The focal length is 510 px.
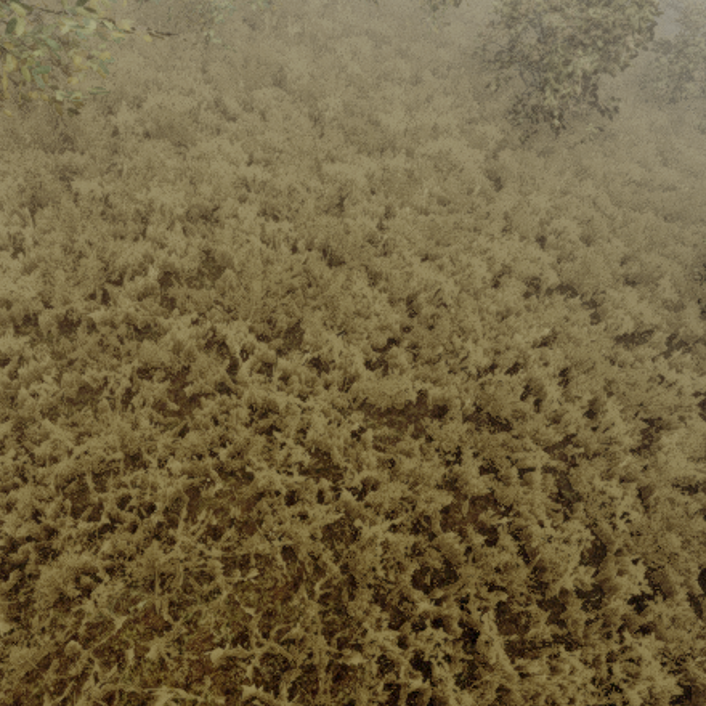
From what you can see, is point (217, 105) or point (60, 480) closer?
point (60, 480)

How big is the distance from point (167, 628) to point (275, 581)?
3.42 ft

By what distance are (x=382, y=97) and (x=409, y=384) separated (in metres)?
7.38

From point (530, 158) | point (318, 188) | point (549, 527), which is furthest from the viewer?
point (530, 158)

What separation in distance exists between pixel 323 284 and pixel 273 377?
1.64 meters

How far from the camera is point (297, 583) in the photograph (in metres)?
5.36

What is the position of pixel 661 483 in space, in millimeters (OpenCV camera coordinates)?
(4025, 1681, 6823)

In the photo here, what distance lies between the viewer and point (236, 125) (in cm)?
859

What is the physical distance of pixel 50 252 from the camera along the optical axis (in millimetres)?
6315

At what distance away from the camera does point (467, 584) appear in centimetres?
542

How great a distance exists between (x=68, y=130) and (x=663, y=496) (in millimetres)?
9712

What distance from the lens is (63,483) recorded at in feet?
17.2

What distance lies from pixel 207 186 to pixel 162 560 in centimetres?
535

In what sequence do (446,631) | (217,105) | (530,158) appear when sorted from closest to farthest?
(446,631) < (217,105) < (530,158)

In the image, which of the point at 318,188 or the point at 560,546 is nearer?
the point at 560,546

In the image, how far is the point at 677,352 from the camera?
8.33 meters

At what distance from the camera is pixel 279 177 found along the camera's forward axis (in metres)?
8.16

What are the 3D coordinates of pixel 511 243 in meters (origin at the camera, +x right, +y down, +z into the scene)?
(2.64, -1.85, 8.46)

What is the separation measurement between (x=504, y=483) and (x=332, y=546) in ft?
7.80

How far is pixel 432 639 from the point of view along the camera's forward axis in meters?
5.42

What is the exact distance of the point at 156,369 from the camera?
619cm

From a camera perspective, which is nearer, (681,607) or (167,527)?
(167,527)

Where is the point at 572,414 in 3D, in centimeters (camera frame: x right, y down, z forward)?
(288, 79, 683)
